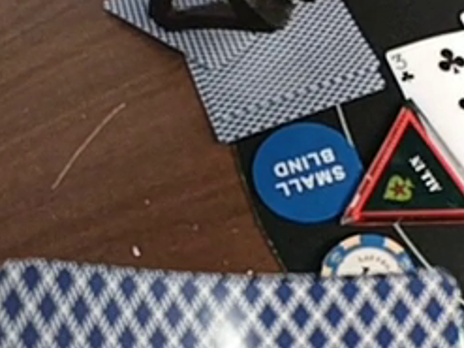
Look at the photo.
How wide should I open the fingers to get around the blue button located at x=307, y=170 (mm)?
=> 47 millimetres
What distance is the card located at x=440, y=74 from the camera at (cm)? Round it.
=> 30 centimetres
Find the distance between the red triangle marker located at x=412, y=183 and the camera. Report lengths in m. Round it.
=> 0.28 metres
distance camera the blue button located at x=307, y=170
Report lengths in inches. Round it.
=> 11 inches
